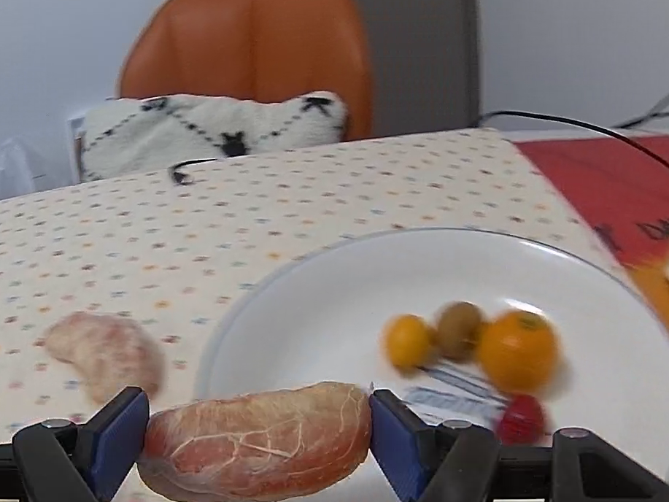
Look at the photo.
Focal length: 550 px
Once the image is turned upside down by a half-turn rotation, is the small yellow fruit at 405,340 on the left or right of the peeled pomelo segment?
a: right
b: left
b
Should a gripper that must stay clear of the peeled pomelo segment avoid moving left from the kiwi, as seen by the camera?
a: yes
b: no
a
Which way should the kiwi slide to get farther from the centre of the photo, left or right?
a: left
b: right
b
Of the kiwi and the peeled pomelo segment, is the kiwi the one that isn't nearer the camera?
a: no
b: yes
b
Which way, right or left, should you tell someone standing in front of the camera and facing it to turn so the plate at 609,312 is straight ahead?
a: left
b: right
a
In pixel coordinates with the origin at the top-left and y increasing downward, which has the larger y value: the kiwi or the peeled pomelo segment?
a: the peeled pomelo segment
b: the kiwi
a
